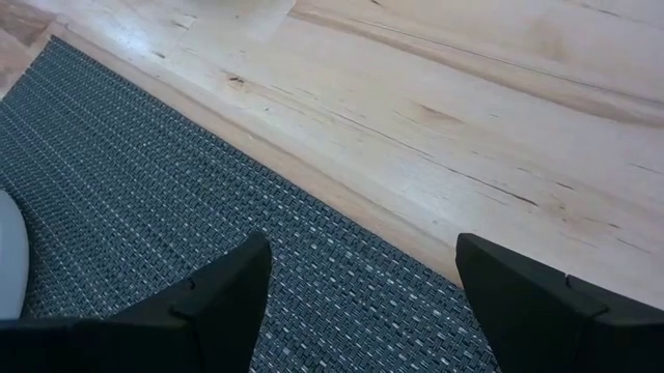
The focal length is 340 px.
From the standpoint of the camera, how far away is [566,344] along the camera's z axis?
2.51 inches

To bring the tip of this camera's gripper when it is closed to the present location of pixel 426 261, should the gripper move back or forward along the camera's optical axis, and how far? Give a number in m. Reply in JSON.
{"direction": "forward", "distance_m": 0.025}

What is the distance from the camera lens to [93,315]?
6.89 inches

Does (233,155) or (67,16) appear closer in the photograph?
(233,155)

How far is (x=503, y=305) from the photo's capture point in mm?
83

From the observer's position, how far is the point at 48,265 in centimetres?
19.8

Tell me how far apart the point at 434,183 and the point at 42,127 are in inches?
11.16

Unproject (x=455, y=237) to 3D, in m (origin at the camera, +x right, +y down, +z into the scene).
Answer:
(0.048, 0.019, 0.134)

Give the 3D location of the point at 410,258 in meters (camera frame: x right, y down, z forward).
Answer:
(0.031, 0.028, 0.136)

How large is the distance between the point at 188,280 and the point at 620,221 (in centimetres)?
14.1

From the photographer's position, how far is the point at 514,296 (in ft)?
0.258

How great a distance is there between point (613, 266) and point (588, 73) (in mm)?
80

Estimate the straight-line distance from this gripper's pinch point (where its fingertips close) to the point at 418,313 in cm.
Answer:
4.1

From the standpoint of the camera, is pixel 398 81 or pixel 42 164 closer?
pixel 398 81

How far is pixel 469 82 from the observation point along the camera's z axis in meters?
0.156

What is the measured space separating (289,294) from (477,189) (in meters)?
0.091

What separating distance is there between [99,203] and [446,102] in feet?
0.672

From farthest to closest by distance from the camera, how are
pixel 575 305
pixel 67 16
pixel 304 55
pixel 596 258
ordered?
1. pixel 67 16
2. pixel 304 55
3. pixel 596 258
4. pixel 575 305

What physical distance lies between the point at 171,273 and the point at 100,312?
46 mm

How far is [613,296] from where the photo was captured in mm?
66

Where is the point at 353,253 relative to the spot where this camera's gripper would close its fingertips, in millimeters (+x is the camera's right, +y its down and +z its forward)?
(-2, 9, 35)

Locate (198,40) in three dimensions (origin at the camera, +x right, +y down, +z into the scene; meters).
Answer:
(-0.091, -0.100, 0.228)

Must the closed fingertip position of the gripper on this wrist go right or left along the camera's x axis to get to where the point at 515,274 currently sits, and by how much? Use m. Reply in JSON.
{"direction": "right", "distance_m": 0.031}

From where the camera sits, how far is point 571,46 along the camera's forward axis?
5.78 inches

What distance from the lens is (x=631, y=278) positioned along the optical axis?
0.368ft

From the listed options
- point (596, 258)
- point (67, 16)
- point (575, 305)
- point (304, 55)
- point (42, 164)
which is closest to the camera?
point (575, 305)

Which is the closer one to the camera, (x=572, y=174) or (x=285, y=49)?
(x=572, y=174)
